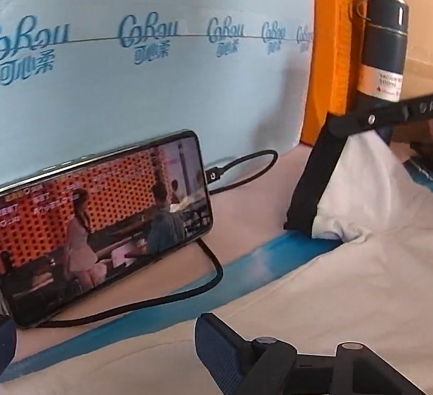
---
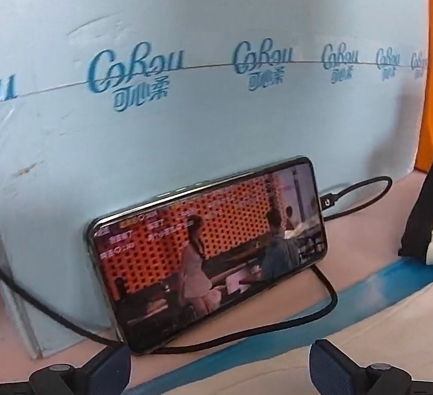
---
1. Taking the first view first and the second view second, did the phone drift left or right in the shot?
right
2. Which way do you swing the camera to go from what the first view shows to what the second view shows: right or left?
left
